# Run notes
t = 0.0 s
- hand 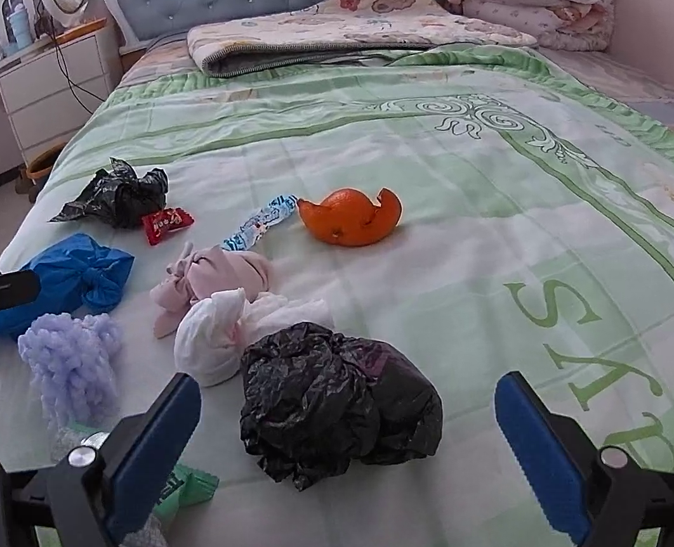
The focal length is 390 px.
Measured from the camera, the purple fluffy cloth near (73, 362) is 15.3cm away.
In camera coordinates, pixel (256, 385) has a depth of 14.4cm.
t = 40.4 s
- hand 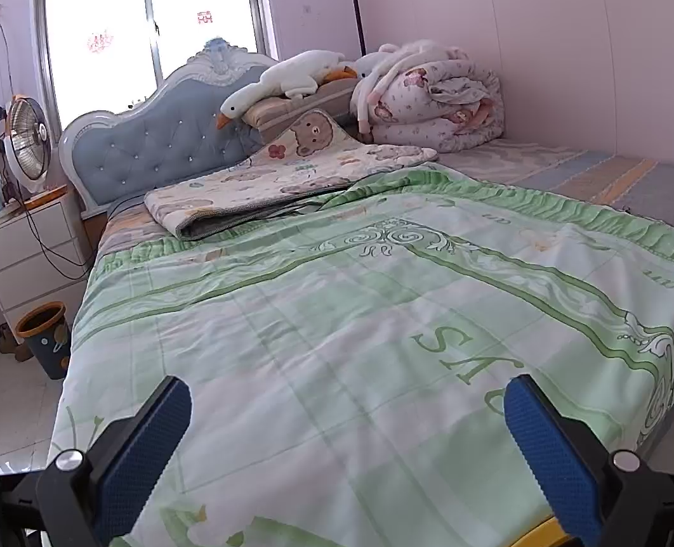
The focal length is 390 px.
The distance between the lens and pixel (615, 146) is 124.3cm.
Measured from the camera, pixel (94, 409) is 37.0cm away.
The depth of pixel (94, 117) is 174.5cm.
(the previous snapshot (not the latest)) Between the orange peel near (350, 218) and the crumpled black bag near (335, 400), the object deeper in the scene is the orange peel.
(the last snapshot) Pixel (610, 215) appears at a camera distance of 64.4cm.
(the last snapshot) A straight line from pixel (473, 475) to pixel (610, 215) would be 64.5cm long.
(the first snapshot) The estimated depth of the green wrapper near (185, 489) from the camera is 14.0cm.
